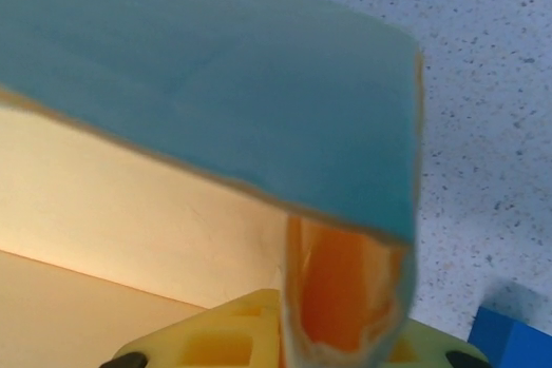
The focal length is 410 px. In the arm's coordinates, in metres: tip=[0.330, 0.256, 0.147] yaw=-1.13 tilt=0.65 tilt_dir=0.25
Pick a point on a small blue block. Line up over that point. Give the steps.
Small blue block: pixel (526, 355)
Going straight down, the gripper lands at: (256, 262)
Error right in the image: about 0.132 m
Error up in the image: about -0.046 m
Image right, in the arm's axes = (cos(yaw), sin(yaw)) = (cos(-1.13), sin(-1.13)) = (0.427, -0.904)
Image up, in the arm's axes = (-sin(yaw), cos(yaw)) = (0.904, 0.427)
Move = error right * image right + error up * image up = 0.132 * (0.427, -0.904) + (-0.046) * (0.904, 0.427) = (0.015, -0.139) m
New position = tip + move = (0.330, 0.256) + (0.015, -0.139) = (0.345, 0.117) m
Length of the move = sqrt(0.015^2 + (-0.139)^2) = 0.140 m
Lined up before the move (within 0.02 m)? 0.140 >= 0.02, so no
